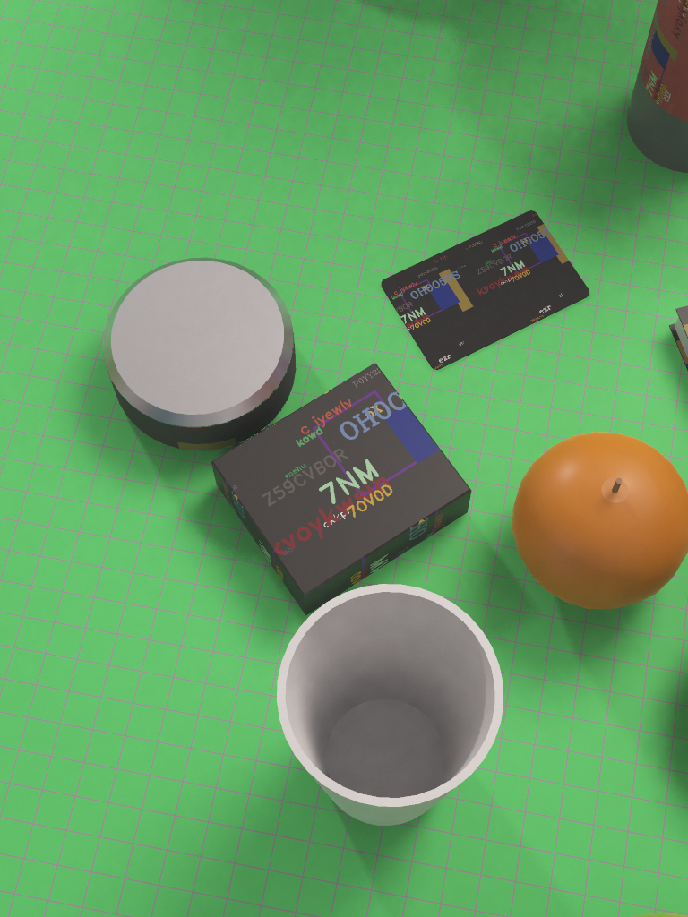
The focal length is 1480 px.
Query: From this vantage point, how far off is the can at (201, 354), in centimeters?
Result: 65.1
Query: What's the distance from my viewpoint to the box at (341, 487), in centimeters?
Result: 63.3
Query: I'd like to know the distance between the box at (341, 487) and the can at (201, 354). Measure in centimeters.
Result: 8.7
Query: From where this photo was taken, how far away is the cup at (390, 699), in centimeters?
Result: 62.2
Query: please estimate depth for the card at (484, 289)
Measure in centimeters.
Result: 70.2
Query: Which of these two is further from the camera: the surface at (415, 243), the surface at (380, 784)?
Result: surface at (415, 243)
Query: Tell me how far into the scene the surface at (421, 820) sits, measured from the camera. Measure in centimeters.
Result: 60.6
